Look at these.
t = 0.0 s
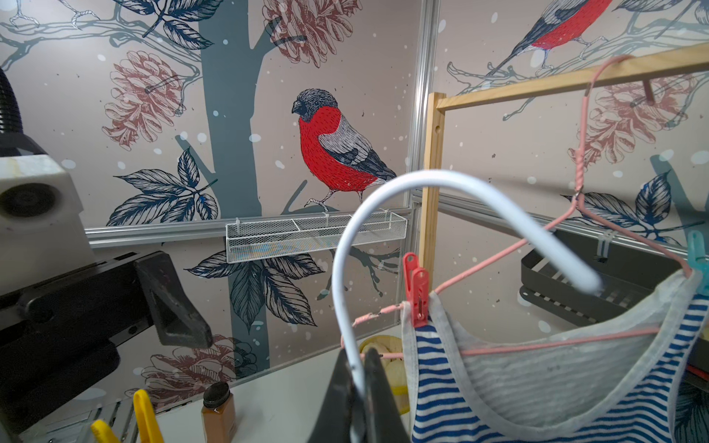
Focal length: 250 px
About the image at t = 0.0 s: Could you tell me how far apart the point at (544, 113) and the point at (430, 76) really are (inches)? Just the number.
12.9
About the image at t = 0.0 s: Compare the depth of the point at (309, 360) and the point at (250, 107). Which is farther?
point at (309, 360)
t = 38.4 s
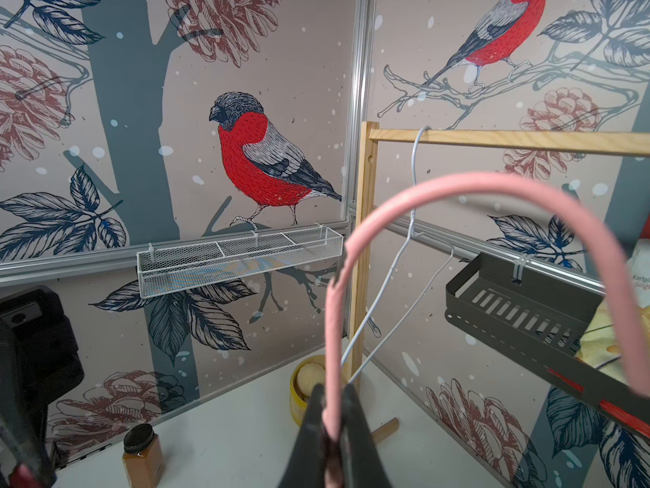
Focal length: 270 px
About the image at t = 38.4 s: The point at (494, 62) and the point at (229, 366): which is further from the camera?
point at (229, 366)
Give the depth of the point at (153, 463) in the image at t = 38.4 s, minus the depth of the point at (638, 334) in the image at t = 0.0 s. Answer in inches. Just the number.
10.3
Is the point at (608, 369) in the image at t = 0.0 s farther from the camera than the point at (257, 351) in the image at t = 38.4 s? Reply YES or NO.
NO.
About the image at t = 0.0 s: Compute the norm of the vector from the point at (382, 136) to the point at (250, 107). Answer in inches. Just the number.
14.0
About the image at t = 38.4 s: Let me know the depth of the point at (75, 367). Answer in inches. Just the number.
7.7
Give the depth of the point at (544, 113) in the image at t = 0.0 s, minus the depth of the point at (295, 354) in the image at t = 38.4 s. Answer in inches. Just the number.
-15.6
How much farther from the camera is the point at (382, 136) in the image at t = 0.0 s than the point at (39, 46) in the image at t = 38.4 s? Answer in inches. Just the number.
12.0
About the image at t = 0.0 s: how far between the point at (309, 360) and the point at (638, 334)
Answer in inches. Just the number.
25.4
